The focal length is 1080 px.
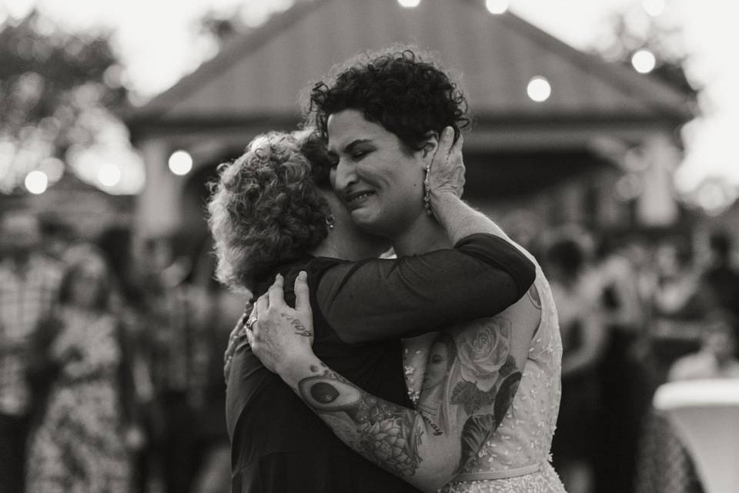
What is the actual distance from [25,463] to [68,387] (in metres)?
0.59

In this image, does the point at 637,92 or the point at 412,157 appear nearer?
the point at 412,157

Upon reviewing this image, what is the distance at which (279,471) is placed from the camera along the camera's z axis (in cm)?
263

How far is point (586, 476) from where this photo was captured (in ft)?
26.7

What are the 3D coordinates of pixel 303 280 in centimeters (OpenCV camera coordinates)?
(-16, 8, 268)

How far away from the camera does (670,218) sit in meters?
17.7

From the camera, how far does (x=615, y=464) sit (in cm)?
806

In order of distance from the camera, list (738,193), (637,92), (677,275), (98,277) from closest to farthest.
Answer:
(98,277), (677,275), (637,92), (738,193)

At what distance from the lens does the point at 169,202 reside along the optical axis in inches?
675

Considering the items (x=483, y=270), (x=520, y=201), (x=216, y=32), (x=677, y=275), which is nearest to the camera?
(x=483, y=270)

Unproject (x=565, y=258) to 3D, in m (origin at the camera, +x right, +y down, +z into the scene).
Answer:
(1.38, 0.08, 7.64)

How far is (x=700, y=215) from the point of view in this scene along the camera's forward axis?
34.0m

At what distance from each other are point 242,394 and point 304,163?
619 millimetres

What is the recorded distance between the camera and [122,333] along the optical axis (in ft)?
23.5

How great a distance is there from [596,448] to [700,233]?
4298mm

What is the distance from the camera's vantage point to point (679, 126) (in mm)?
17656

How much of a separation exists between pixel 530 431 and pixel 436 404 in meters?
0.32

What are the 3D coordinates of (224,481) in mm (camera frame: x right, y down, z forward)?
(-1132, 1835, 8445)

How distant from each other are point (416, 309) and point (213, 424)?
5.98 meters

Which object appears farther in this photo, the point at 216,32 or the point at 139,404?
the point at 216,32

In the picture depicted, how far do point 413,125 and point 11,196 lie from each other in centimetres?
2355

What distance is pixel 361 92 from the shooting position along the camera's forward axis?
9.14ft

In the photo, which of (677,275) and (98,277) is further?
(677,275)
